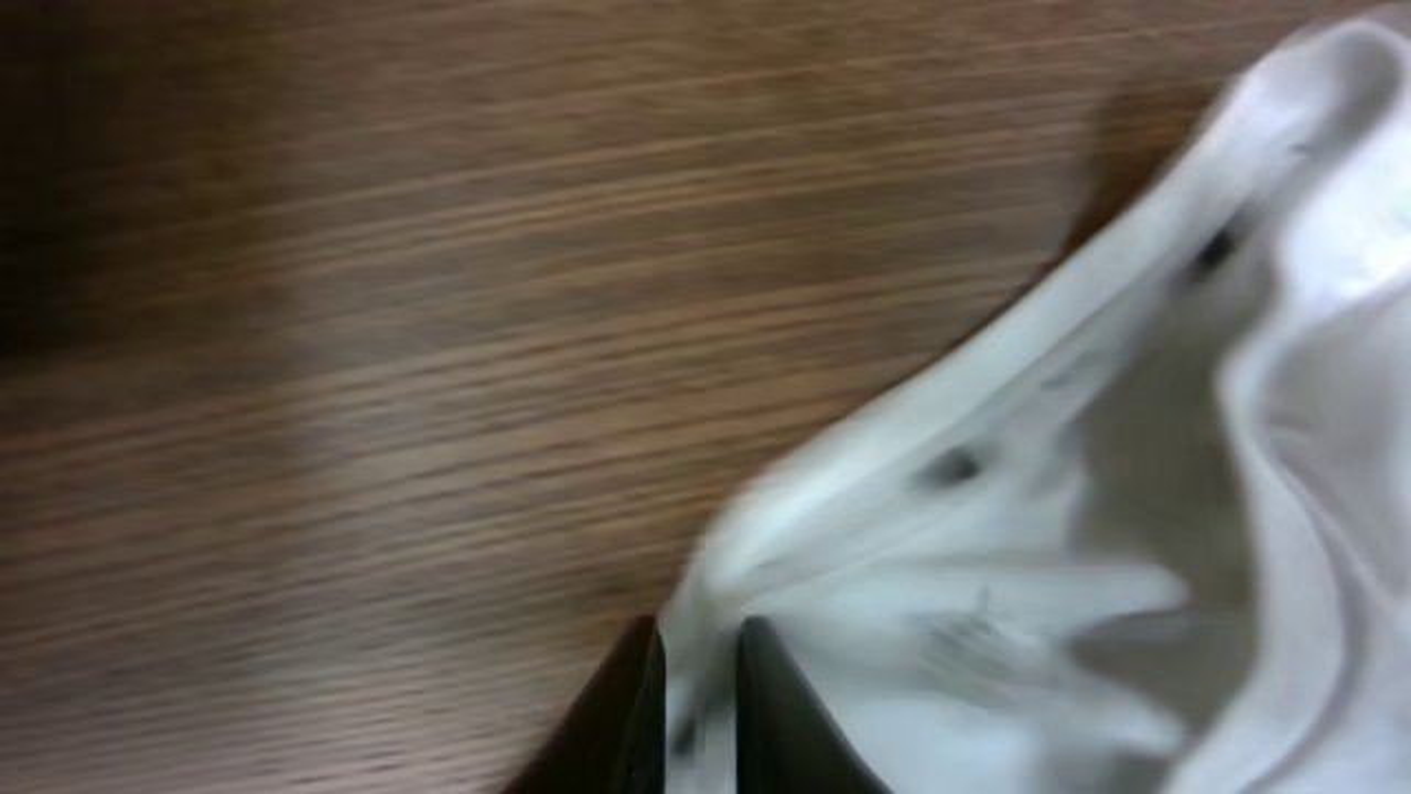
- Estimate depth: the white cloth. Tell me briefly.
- The white cloth has a depth from the camera of 11.3 centimetres.
